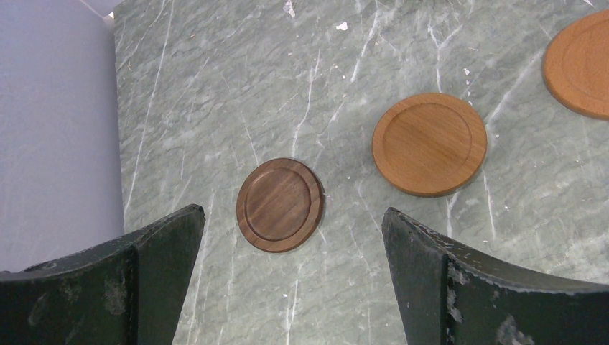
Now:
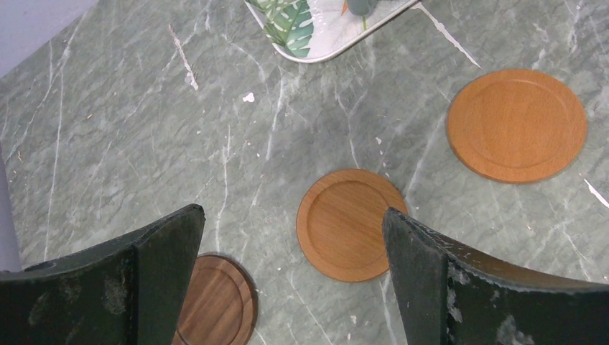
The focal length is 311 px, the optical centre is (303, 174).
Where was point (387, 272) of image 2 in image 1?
[456, 190]
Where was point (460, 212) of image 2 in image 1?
[543, 143]
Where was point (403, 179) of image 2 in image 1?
[487, 108]
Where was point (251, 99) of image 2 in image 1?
[344, 28]
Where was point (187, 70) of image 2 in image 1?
[287, 0]
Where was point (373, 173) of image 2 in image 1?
[457, 98]
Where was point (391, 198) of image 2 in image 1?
[473, 122]
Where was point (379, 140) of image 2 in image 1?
[467, 71]
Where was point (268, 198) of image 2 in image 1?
[348, 115]
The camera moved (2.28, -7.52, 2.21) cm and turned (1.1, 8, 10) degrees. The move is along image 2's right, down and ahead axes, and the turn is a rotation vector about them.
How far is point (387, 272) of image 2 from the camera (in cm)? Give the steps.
Same point in image 1: (456, 190)
Lens distortion: small
Without the rotation = (456, 190) rotated by (-1.1, -8, -10) degrees = (406, 173)
Disparity in y = 173 - 272 = -99 px
Pixels from centre = 173 - 174 = -1 px
Depth = (focal length * move down - pixels from centre * move ahead) / disparity = (311 * (-7.52) - (-1) * 2.21) / (-99) = (-2338.72 - (-2.21)) / (-99) = -2336.51 / (-99) = 23.6 cm
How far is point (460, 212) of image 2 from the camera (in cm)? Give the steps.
Same point in image 1: (543, 143)
Lens distortion: small
Without the rotation = (543, 143) rotated by (-1.1, -8, -10) degrees = (472, 118)
Disparity in y = 118 - 212 = -94 px
Pixels from centre = 118 - 174 = -56 px
Depth = (focal length * move down - pixels from centre * move ahead) / disparity = (311 * (-7.52) - (-56) * 2.21) / (-94) = (-2338.72 - (-123.76)) / (-94) = -2214.96 / (-94) = 23.6 cm
